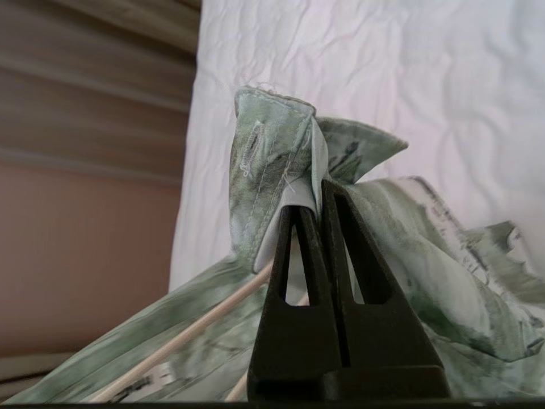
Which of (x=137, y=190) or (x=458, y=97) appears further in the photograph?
(x=137, y=190)

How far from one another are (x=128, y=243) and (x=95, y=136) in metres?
0.42

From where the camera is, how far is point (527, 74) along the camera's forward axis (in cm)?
29.4

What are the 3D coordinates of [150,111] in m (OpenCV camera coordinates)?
(-0.471, -0.359, 1.415)

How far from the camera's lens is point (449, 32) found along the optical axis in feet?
1.18

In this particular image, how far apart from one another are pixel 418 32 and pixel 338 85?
12.3 centimetres

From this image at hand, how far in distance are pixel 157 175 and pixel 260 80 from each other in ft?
3.09

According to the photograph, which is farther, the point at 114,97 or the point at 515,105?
the point at 114,97

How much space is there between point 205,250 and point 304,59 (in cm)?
42.6

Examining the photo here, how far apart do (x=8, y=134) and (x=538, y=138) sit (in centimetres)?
142.5

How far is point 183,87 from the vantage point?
4.782ft

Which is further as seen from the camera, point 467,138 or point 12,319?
point 12,319

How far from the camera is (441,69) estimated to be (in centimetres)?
36.2

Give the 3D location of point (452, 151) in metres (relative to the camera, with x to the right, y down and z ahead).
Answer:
(0.175, -0.051, 0.343)

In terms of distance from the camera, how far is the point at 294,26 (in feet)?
1.91

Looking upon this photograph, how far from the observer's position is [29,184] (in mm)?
1256

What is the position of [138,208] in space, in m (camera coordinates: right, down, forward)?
(-0.531, 0.014, 1.455)

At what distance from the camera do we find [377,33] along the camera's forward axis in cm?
44.2

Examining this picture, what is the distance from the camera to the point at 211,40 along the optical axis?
81.5cm

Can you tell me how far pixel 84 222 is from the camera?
135.9 centimetres

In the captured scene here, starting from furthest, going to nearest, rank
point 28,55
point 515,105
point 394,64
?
point 28,55
point 394,64
point 515,105

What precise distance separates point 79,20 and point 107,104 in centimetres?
27.8

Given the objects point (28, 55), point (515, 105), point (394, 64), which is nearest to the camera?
point (515, 105)
